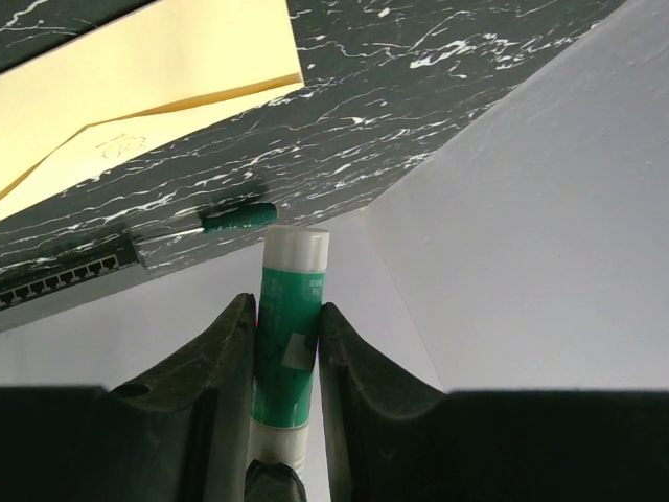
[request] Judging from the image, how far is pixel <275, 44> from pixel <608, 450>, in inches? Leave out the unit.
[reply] 9.0
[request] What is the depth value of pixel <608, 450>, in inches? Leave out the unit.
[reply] 1.3
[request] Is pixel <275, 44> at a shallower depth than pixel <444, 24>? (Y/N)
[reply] Y.
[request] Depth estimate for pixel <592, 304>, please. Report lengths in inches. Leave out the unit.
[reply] 21.5
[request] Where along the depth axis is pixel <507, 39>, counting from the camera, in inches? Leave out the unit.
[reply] 13.9
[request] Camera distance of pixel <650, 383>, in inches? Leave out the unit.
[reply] 20.4
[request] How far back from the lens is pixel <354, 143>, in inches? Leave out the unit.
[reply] 17.8
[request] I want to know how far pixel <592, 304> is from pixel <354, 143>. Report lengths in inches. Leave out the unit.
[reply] 13.2
